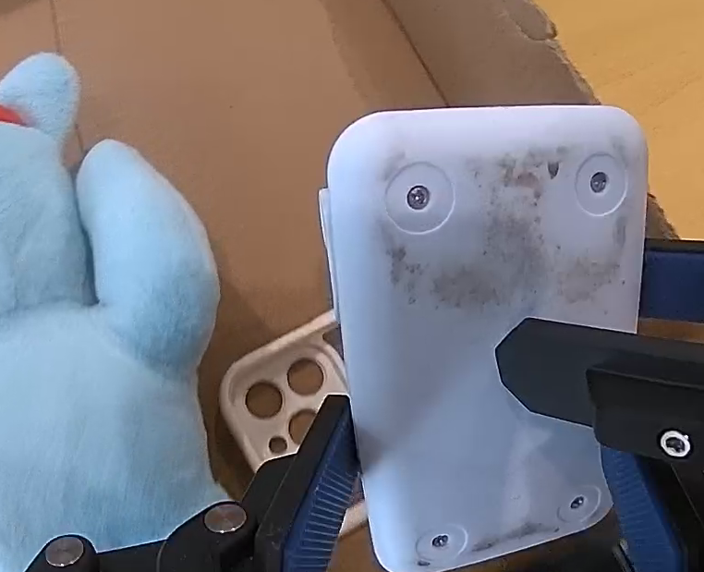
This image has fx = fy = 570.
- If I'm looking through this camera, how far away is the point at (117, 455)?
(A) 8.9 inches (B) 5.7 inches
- B
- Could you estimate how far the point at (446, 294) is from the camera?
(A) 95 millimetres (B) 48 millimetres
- A
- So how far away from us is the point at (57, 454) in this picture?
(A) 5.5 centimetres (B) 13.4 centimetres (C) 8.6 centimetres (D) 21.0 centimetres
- B
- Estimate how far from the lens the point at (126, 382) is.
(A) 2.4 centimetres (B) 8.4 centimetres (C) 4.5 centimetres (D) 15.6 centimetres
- D
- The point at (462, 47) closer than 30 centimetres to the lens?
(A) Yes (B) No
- A
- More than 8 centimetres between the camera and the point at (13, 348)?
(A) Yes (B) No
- A
